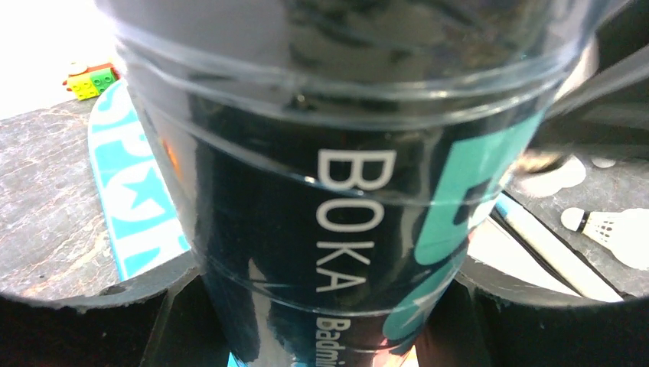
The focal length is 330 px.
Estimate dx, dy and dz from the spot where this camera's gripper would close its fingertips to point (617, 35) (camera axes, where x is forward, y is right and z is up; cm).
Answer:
(1.4, 14.5, 9.3)

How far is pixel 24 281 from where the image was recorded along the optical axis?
363 millimetres

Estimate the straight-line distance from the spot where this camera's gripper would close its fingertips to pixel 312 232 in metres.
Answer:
0.10

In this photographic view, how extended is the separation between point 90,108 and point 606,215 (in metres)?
0.73

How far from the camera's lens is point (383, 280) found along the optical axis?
0.199 ft

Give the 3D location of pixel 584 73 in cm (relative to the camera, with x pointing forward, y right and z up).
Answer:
(17.6, 13.7, 6.0)

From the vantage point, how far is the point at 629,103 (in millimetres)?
135

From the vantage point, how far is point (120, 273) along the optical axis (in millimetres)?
354

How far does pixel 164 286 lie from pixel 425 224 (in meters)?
0.06

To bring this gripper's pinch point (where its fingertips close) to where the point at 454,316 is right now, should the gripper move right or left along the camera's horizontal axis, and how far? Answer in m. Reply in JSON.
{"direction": "right", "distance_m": 0.033}

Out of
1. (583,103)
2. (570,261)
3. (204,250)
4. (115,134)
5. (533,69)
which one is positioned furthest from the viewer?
(115,134)

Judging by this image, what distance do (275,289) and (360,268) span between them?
0.057ft

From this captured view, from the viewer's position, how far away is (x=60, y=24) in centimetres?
49.4

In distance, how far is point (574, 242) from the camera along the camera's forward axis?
0.38m

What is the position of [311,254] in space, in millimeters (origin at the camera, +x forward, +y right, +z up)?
(55, -3, -12)

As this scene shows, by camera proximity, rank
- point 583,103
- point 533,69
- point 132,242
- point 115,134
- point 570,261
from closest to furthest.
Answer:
point 533,69 < point 583,103 < point 570,261 < point 132,242 < point 115,134

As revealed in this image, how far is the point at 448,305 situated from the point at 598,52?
171 millimetres

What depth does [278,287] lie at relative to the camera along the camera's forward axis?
6.2 centimetres

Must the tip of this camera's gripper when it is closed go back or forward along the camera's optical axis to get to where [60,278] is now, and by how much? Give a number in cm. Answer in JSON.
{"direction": "forward", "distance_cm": 21.5}

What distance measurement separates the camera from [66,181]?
442 millimetres

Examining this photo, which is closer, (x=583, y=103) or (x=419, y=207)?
(x=419, y=207)

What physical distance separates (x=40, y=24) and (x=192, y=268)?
61.3cm

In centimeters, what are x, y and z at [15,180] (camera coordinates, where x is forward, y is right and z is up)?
(44.5, -42.6, 0.5)

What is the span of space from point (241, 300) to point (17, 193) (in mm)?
534

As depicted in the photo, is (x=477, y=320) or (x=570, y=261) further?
(x=570, y=261)

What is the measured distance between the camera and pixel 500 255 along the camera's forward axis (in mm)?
358
